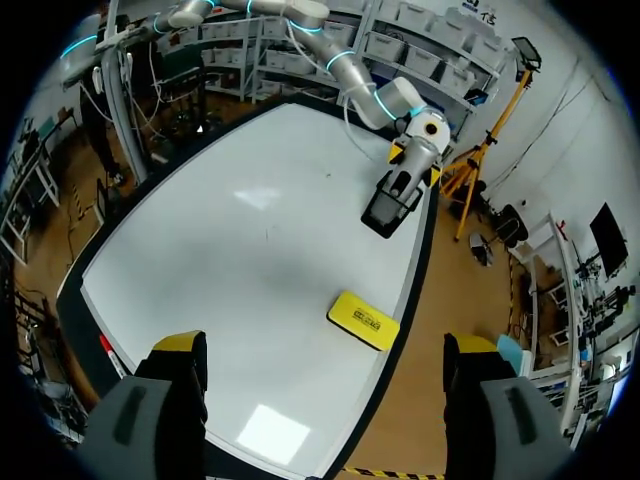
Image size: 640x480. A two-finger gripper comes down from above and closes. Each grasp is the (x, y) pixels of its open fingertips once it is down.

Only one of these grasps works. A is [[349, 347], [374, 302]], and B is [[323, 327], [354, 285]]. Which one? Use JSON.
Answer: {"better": "A", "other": "off_balance"}

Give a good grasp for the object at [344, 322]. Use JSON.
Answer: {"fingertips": [[349, 344], [374, 305]]}

